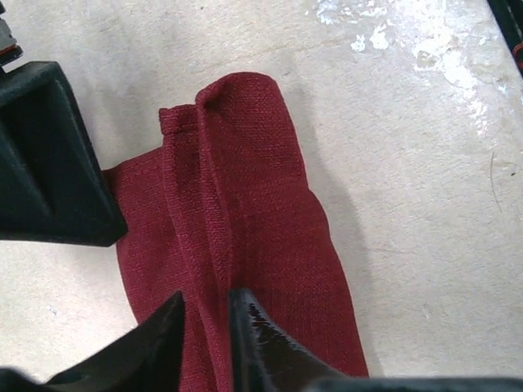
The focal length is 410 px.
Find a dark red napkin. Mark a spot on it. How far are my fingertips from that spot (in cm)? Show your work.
Where the fingertips would meet: at (212, 300), depth ~ 14.8 cm
Dark red napkin: at (220, 205), depth ~ 15.9 cm
Forward = object depth - fingertip depth = 15.9 - 14.8 = 1.1 cm
Right of the fingertips ~ 0.2 cm
Down from the fingertips ~ -3.5 cm
Distance = sqrt(forward**2 + right**2 + down**2) = sqrt(1.1**2 + 0.2**2 + (-3.5)**2) = 3.7 cm
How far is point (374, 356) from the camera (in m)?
0.17
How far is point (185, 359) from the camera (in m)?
0.18
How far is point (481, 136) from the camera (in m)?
0.15
